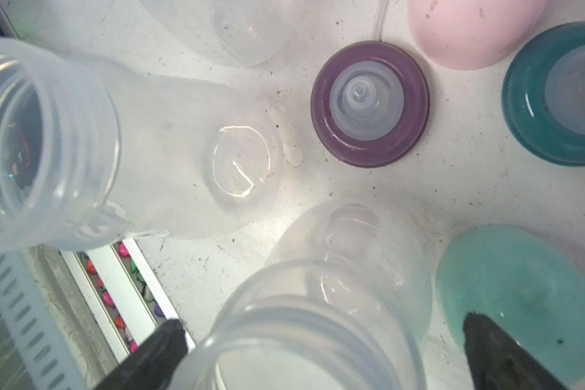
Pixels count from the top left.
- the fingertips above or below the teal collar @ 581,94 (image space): below
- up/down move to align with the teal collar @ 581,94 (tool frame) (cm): up: 4.3
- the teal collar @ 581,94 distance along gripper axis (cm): 8.2
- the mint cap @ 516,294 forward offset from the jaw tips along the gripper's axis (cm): 3.3
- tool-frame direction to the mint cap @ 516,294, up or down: down
